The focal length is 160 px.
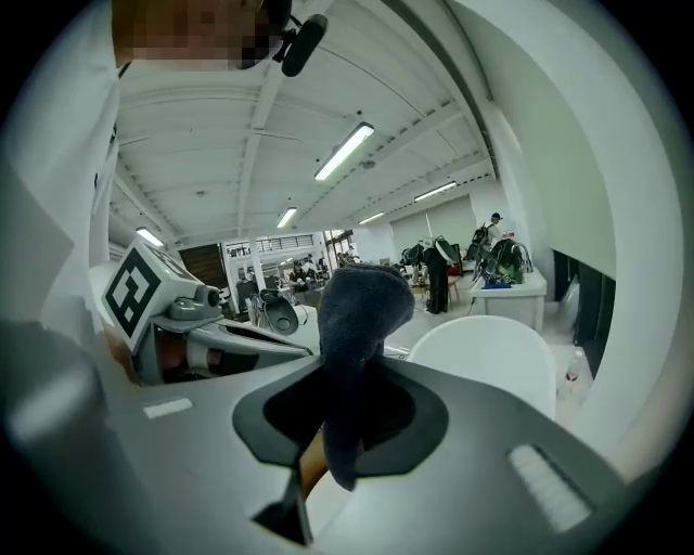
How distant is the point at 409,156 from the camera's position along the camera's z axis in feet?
8.297

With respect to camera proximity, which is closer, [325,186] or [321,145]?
[321,145]

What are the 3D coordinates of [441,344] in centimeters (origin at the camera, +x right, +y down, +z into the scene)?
(57.3, 41.6, 85.7)

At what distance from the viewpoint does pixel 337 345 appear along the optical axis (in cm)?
8.6

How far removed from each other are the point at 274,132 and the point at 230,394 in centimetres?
219.5

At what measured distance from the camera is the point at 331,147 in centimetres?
206.9

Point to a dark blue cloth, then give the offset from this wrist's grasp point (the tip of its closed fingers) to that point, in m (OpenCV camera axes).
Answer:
[364, 310], offset (0.017, -0.034, -0.020)

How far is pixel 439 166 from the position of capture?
2937 millimetres

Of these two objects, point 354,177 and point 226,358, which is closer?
point 226,358

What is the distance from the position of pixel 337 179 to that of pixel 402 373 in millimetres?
3588

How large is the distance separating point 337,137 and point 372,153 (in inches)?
30.49

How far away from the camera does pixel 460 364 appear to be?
77.6cm

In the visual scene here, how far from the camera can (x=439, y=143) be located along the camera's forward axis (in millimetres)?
2158

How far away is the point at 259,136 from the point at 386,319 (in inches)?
86.51

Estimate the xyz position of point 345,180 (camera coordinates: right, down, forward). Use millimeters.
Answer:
(-14, -1948, 3112)

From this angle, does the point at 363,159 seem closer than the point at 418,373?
No

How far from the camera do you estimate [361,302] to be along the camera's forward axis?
88 millimetres

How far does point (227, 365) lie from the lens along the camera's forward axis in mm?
107
